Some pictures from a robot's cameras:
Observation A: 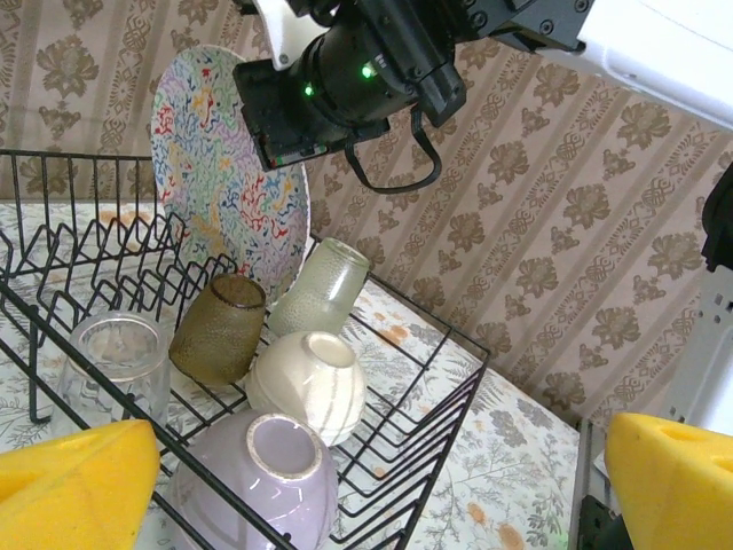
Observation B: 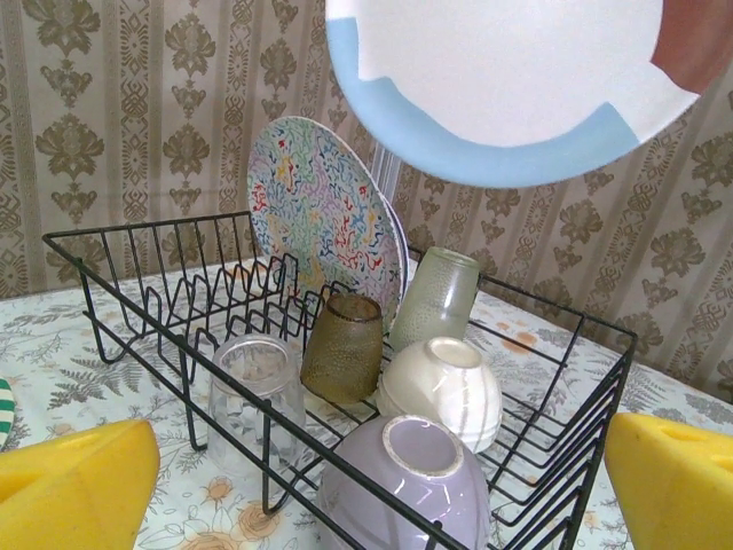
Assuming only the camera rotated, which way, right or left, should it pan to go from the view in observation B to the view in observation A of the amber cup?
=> Right.
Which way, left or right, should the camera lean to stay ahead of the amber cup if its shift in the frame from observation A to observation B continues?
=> Right.
